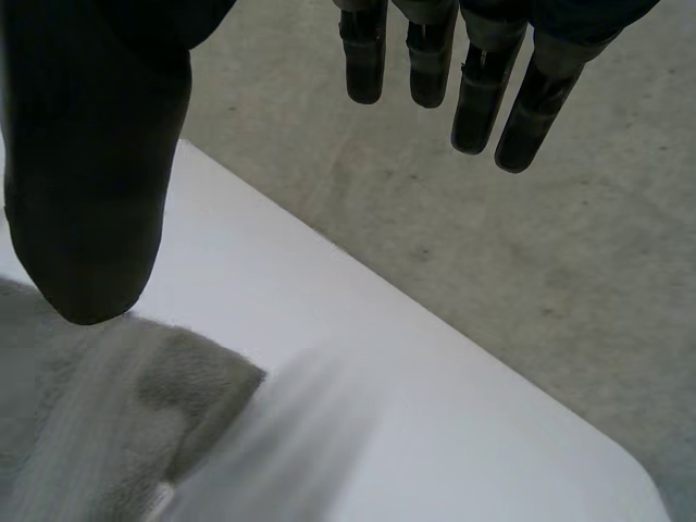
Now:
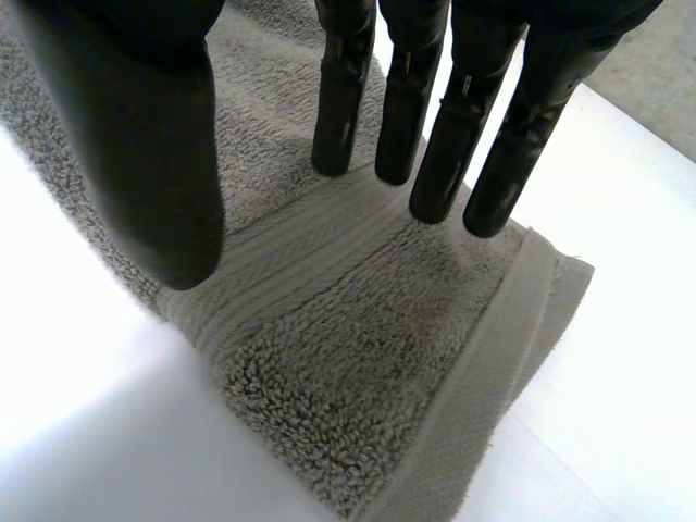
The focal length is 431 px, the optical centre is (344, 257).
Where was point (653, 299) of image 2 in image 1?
out of view
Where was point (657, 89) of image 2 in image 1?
[450, 296]
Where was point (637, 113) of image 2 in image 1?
[440, 313]
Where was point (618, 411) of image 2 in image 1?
out of view
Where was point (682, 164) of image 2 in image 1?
[477, 357]
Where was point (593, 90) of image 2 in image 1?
[405, 295]
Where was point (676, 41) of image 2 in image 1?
[455, 264]
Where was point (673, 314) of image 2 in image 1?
out of view
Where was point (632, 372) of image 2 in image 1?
out of view
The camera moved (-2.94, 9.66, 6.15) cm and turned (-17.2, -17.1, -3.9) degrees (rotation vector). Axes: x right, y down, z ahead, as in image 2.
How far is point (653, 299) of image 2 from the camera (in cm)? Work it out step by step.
In image 1: out of view, so can't triangulate
Estimated depth ≈ 27.9 cm
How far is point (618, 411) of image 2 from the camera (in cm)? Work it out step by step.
In image 1: out of view, so can't triangulate
Estimated depth ≈ 20.8 cm
